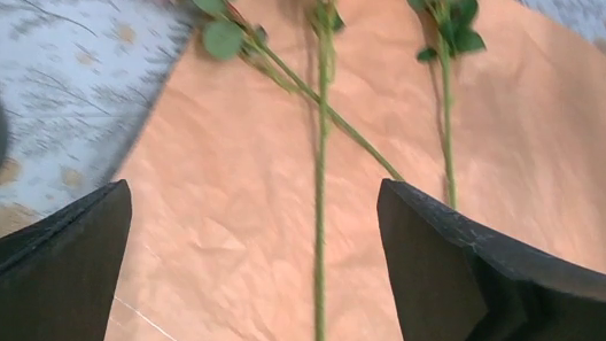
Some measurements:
Input: If you swept your gaze across the photo from one side edge to the other, which edge, left or right, should you start from to reach the paper seen at [210, 331] as late as possible?
Output: Right
Input: Suppose the planner mirrors the frame horizontally. Which side, left or right, holds the paper seen at [210, 331]?
Output: Right
